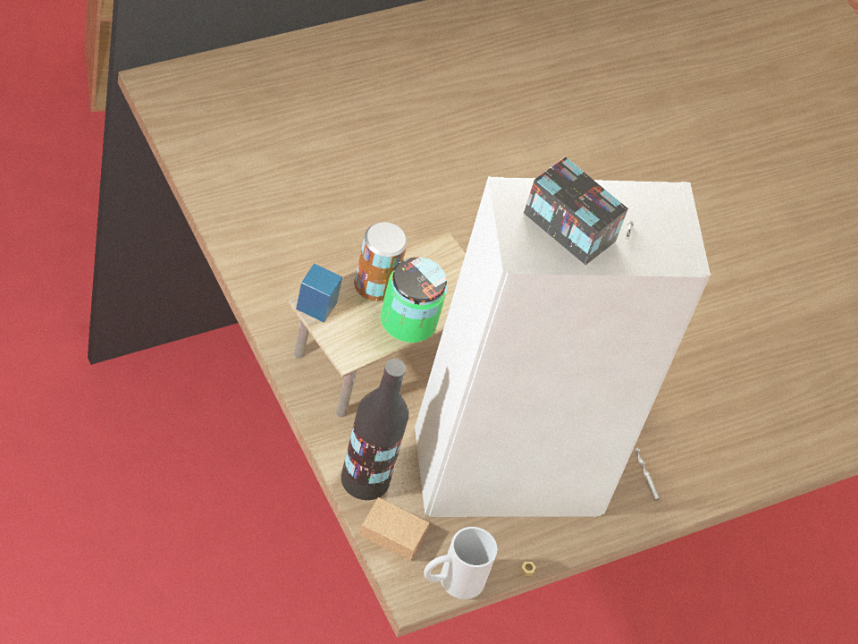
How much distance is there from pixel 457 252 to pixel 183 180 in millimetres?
503

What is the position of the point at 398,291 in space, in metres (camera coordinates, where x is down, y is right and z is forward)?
(-0.046, -0.046, 3.274)

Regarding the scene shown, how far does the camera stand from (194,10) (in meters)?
3.730

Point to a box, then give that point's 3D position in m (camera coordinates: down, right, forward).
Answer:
(575, 210), at (-0.144, 0.189, 2.846)

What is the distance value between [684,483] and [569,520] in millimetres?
206

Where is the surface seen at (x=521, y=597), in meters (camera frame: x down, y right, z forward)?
(0.541, 0.181, 4.312)

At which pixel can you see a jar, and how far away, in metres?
(414, 300), 3.267 metres

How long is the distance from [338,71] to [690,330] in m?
0.775

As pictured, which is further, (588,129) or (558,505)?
(588,129)

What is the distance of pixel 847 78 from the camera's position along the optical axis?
13.309ft

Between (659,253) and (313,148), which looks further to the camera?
(313,148)

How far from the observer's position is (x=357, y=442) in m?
3.246

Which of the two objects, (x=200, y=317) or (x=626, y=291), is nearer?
(x=626, y=291)

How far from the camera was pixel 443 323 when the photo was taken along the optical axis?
338.6cm

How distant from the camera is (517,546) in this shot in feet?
10.970

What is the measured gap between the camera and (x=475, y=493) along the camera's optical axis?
3305mm

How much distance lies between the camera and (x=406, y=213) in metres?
3.692

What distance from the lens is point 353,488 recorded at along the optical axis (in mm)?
3331

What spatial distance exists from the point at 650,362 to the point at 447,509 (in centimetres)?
45.1
